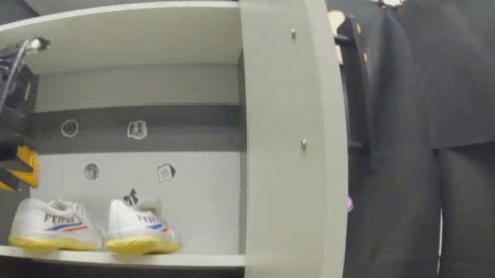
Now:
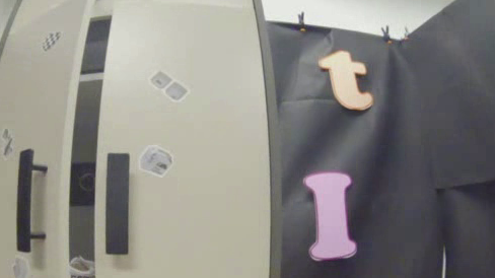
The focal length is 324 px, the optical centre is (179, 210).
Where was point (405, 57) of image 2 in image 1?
[399, 21]
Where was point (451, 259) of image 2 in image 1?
[449, 222]
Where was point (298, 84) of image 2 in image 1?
hidden
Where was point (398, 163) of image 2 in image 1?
[393, 122]
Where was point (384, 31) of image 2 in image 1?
out of view
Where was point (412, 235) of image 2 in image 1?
[409, 196]
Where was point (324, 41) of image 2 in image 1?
hidden
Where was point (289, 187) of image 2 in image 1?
hidden
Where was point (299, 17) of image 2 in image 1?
out of view
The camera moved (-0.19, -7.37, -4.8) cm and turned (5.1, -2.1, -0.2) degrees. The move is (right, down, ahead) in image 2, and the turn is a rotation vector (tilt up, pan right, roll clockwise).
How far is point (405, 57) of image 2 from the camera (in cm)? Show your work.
Same point in image 1: (399, 21)
Lens distortion: too large to triangulate
Depth ≈ 97.4 cm
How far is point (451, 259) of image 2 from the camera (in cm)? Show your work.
Same point in image 1: (449, 222)
Lens distortion: too large to triangulate
Depth ≈ 81.7 cm
